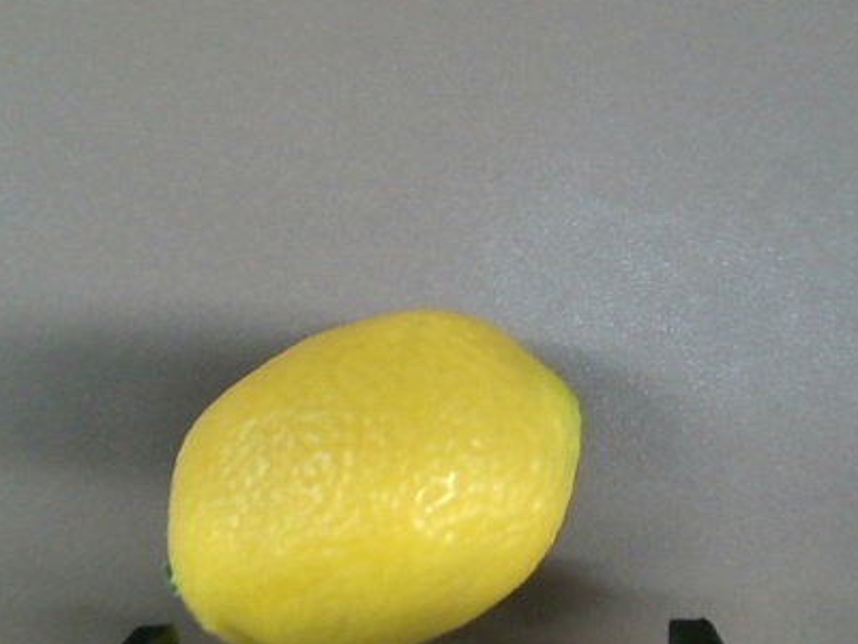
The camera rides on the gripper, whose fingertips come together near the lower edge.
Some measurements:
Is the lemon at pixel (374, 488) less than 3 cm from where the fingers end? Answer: No.
